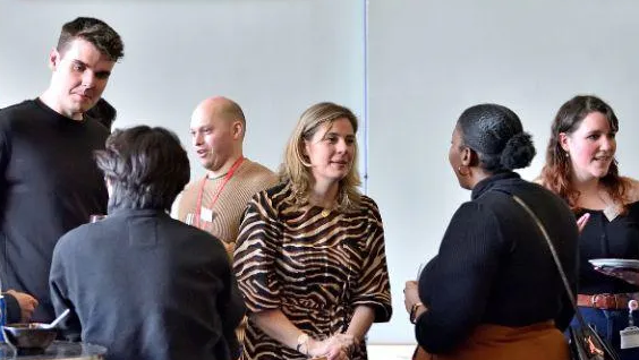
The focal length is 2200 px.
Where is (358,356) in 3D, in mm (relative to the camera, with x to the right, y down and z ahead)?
(122, 552, 6897)

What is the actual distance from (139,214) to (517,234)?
4.51 ft

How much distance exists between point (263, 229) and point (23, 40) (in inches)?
201

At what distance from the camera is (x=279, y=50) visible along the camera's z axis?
11.6m

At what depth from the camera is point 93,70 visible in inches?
271

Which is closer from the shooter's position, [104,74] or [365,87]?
[104,74]

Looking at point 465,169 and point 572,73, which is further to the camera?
point 572,73

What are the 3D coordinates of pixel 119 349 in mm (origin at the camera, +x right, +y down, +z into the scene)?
(-466, 394, 5122)

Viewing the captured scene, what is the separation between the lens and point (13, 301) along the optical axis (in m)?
5.56

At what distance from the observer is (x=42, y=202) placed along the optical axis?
654 centimetres

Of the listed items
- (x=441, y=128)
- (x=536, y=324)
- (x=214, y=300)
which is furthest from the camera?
(x=441, y=128)

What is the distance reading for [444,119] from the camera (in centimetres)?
1138

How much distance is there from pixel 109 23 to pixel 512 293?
5.74 m

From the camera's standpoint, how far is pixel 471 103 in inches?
450

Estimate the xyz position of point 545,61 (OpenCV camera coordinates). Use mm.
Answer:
(1179, -618, 11487)

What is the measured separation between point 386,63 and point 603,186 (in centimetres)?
299

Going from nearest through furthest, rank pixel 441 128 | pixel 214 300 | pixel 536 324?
pixel 214 300 < pixel 536 324 < pixel 441 128

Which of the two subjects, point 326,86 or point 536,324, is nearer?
point 536,324

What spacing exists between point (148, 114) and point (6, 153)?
5.03 m

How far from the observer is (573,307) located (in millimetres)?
6356

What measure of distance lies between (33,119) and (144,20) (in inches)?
196

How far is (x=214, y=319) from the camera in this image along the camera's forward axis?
17.5ft

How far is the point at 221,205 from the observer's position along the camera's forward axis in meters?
8.14
